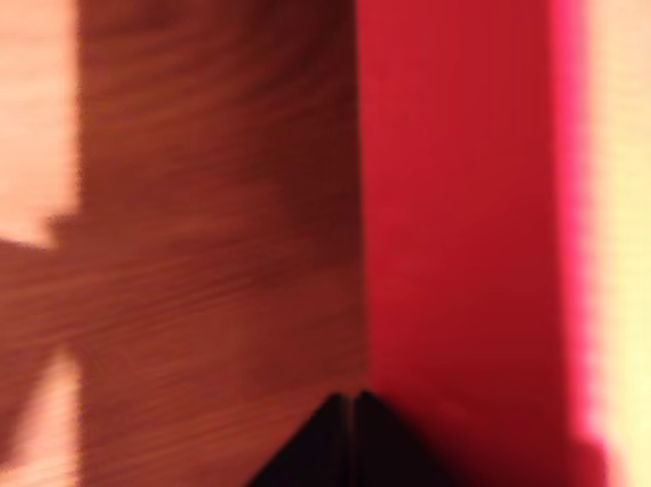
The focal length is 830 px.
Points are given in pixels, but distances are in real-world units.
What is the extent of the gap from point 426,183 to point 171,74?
12.8 cm

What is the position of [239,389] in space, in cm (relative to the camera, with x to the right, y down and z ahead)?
(-2.5, 4.2, 23.9)

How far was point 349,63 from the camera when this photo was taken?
282 millimetres

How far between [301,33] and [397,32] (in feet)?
0.481

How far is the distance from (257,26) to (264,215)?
0.188ft

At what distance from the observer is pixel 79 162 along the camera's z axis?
8.09 inches

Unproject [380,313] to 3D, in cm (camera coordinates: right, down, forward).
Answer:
(0.8, 1.1, 12.7)

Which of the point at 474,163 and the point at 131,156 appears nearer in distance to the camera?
the point at 474,163

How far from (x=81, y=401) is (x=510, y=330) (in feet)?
0.428

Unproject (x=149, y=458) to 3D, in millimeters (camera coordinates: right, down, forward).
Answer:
(-46, 56, 216)

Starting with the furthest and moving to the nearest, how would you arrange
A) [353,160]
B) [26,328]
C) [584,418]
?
1. [353,160]
2. [26,328]
3. [584,418]

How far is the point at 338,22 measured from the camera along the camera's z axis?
27.8 cm

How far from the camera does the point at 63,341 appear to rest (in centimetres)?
20.0

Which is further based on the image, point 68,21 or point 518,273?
point 68,21

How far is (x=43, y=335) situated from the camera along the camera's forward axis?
196 millimetres

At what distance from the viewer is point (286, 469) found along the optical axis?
4.09 inches

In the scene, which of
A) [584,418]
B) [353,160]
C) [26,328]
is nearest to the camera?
[584,418]

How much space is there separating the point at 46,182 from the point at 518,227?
13.1 centimetres

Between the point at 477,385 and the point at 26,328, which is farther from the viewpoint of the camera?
the point at 26,328

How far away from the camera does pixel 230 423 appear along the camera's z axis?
0.236 m

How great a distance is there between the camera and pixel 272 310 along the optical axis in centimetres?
25.1

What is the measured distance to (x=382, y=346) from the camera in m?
0.127

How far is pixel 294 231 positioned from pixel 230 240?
0.087 feet
